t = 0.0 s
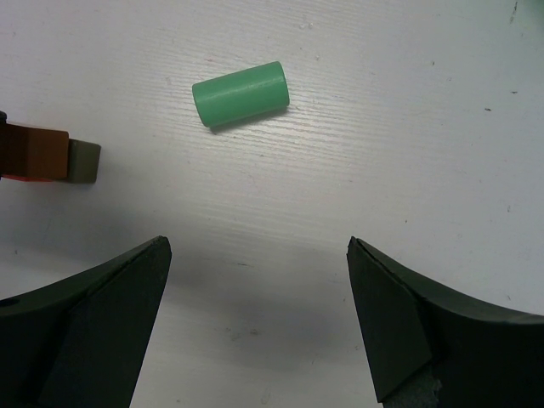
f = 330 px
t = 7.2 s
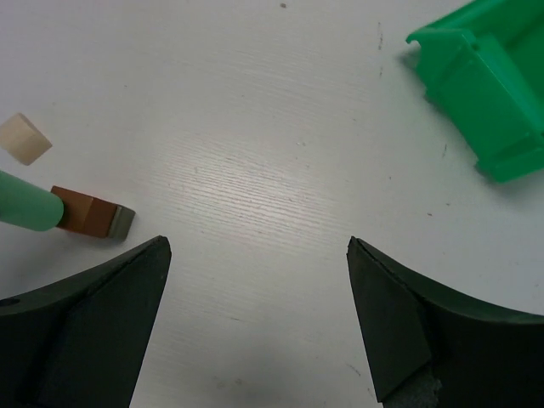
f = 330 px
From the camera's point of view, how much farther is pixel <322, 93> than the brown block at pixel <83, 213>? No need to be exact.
84 mm.

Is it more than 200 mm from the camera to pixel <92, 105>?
Yes.

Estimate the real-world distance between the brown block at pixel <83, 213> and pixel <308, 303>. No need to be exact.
201 mm.

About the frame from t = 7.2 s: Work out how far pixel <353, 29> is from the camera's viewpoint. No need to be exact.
353 mm.

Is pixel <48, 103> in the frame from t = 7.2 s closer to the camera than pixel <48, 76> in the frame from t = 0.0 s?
No.

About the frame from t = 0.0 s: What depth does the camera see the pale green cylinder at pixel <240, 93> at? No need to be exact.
212 mm.

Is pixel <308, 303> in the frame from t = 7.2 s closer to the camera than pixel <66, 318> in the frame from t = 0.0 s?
No.

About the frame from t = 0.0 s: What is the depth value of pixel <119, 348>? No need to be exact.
102 mm.

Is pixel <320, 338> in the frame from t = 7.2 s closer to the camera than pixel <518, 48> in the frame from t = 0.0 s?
No.

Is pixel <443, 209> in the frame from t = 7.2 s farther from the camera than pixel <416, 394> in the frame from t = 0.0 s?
Yes.

